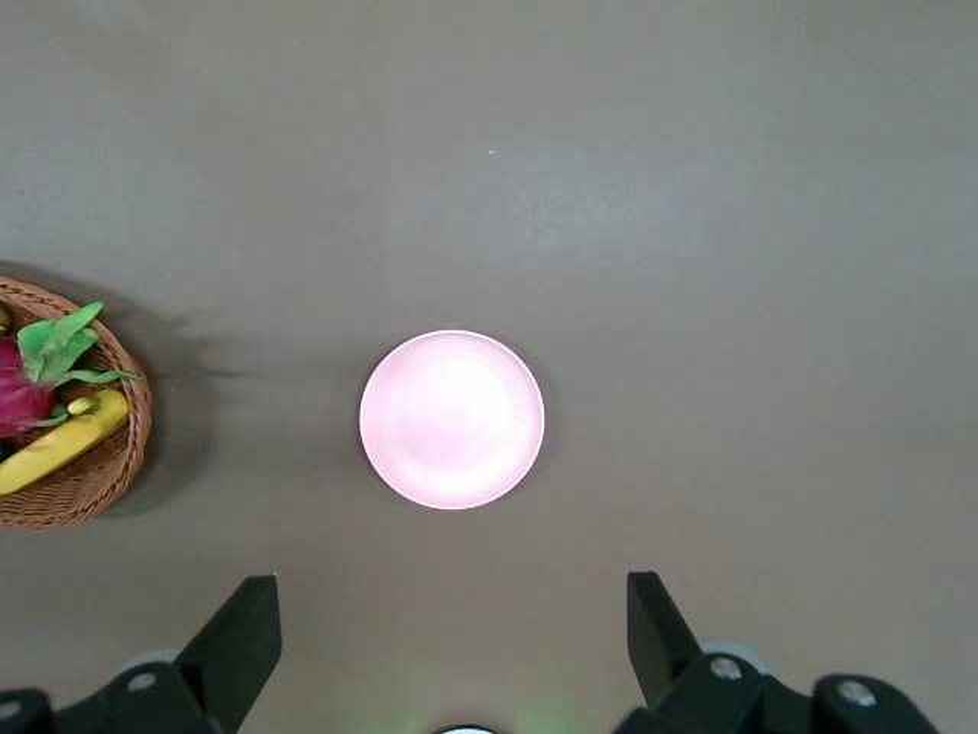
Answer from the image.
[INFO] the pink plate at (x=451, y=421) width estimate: 19.8 cm.
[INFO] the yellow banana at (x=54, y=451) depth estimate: 57.7 cm.
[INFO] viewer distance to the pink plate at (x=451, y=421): 64.6 cm.
